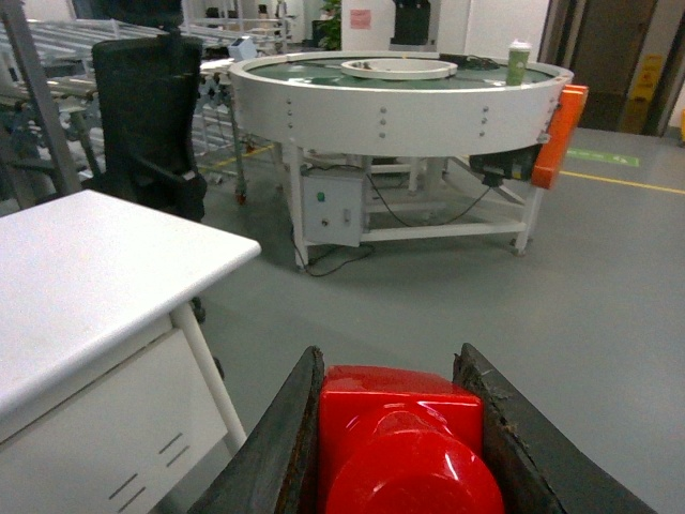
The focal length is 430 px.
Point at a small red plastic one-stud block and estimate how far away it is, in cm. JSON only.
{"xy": [400, 433], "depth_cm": 6.8}
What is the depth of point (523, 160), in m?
1.871
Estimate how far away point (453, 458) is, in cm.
6.4
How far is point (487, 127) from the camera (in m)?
1.625
